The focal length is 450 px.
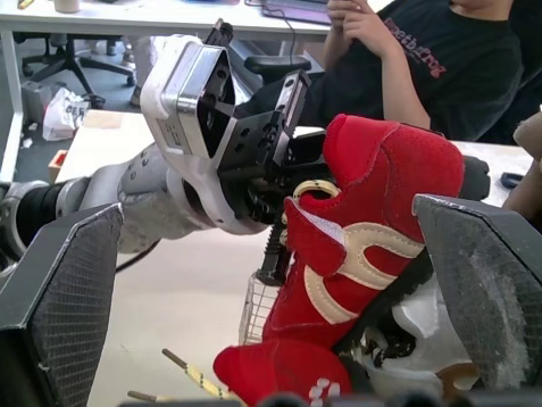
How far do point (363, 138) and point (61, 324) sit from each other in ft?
0.45

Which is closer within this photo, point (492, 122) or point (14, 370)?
point (14, 370)

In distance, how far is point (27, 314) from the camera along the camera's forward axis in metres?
0.06

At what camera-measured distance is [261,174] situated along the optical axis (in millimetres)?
219

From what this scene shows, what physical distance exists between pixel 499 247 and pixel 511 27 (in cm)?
110.4

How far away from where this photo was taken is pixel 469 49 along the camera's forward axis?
0.93 m

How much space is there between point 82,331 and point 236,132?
169 millimetres

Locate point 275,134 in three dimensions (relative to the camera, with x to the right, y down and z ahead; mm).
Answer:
(2, -35, 224)

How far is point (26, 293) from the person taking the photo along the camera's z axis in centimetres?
6.3

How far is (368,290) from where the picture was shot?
0.625 ft

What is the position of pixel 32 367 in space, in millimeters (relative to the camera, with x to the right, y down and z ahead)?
(-34, 23, 61)

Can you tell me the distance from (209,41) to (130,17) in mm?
1031

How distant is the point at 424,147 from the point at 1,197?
1.064ft

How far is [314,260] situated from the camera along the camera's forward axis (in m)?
0.19

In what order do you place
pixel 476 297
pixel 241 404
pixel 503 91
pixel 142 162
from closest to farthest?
1. pixel 241 404
2. pixel 476 297
3. pixel 142 162
4. pixel 503 91

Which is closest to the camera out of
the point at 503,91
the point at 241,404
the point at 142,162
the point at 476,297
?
the point at 241,404

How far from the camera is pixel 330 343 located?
0.677 feet

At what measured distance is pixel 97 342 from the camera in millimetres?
82

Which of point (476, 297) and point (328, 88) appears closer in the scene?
point (476, 297)

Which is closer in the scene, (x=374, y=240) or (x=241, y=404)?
(x=241, y=404)

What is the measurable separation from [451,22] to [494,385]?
1040mm

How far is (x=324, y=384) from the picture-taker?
193 mm

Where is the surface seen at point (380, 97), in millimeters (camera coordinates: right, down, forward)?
(238, -234, 988)
